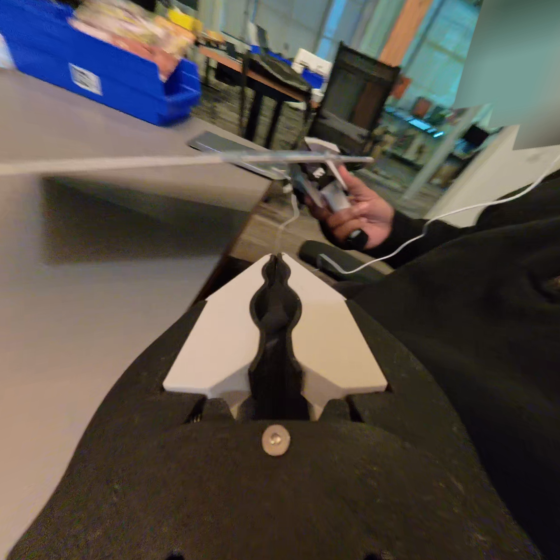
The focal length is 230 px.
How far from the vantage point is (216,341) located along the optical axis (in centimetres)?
7.8

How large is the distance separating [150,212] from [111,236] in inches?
2.47

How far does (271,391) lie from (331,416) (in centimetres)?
14.6

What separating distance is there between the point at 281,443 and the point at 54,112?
57.5cm

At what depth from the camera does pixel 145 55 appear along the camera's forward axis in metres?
0.53

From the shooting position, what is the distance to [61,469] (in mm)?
121

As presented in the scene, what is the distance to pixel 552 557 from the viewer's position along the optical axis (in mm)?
101

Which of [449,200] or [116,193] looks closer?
[116,193]

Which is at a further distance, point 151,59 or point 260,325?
point 151,59

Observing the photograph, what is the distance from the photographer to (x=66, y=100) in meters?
0.42

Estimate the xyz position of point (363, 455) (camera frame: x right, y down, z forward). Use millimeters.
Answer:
(17, 36, 48)

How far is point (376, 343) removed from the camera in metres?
0.08

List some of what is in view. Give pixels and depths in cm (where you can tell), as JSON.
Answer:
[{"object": "flat grey plate", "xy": [208, 142], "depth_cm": 48.9}, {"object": "puzzle board", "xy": [151, 162], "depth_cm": 33.8}, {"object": "black armrest", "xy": [342, 263], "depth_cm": 46.3}, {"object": "white cable", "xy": [413, 239]}, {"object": "grey table", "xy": [75, 273], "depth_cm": 19.9}, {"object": "blue bin", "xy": [121, 82], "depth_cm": 43.4}]

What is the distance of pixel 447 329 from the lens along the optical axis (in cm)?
18.4

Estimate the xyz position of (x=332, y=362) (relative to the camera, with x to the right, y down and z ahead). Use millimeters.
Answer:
(16, 25, 71)

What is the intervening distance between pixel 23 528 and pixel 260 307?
5.75 inches

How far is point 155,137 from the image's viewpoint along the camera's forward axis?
0.44 meters

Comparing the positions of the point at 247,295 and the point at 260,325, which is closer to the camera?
the point at 247,295
